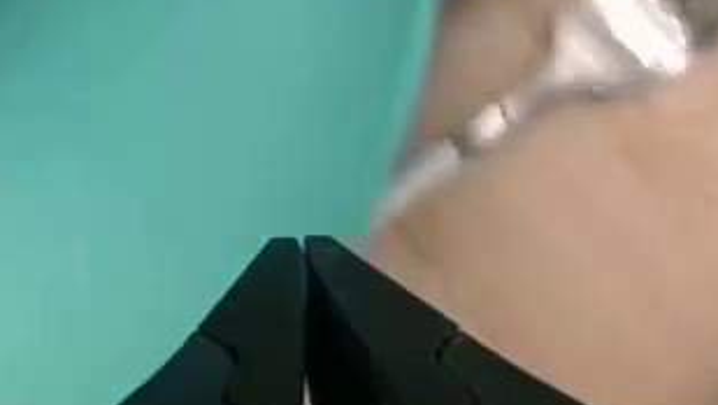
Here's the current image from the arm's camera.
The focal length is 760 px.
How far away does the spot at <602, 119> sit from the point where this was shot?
173 millimeters

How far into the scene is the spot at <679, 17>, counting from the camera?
170 millimeters

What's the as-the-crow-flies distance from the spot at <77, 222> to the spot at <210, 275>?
41 millimeters

